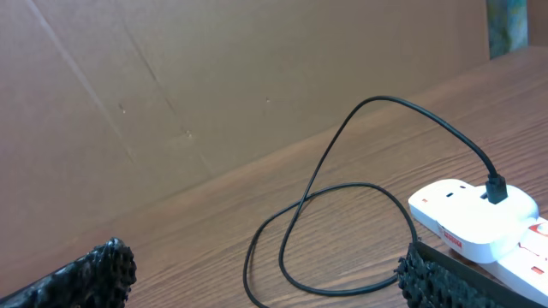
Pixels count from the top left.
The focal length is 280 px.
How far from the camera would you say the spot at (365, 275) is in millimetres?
Approx. 284 millimetres.
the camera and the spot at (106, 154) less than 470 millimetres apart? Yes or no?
No.
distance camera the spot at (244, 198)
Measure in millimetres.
Approx. 518 millimetres.
